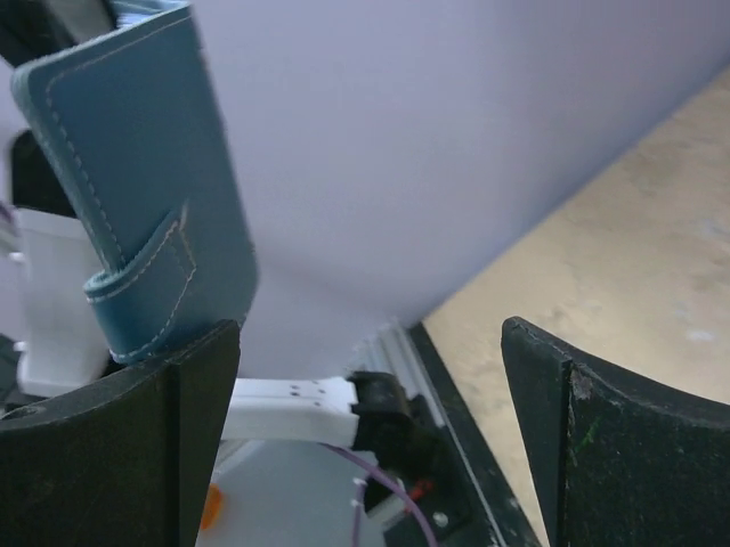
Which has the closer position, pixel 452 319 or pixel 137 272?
pixel 137 272

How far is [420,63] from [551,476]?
62.1 centimetres

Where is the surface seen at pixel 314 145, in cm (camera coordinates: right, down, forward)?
(-8.4, -19.4, 64.6)

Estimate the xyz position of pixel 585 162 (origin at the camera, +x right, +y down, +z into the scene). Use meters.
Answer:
(0.351, -0.193, 0.731)

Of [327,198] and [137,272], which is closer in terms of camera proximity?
[137,272]

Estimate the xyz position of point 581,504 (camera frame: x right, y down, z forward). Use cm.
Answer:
(4.4, 4.8, 9.4)

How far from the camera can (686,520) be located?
66 millimetres

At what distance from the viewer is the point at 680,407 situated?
0.243ft

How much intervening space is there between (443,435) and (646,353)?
0.260 metres

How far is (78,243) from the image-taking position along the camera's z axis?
0.339 meters

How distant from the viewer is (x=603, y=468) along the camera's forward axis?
8.4 cm

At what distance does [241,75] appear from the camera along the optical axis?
588 millimetres

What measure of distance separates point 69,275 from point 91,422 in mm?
342

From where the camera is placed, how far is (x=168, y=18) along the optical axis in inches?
4.72

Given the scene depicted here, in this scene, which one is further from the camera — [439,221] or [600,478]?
[439,221]

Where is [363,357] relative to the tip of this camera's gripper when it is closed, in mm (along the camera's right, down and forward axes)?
(-16, 125, 663)

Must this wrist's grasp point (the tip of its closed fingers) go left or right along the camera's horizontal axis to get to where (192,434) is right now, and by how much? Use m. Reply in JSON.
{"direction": "left", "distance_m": 0.044}

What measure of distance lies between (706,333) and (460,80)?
0.446 m

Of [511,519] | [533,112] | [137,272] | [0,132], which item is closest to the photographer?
[137,272]

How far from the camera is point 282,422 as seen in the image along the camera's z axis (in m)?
0.471

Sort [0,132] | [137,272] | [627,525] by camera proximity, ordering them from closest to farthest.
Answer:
1. [627,525]
2. [137,272]
3. [0,132]

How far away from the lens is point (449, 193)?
0.714m

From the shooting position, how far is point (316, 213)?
0.693m

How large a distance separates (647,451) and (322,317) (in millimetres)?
722

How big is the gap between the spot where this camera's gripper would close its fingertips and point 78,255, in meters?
0.302

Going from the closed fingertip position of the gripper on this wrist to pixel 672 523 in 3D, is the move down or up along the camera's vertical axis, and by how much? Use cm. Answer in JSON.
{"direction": "down", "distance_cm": 2.2}

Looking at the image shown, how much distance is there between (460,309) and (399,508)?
0.317 metres
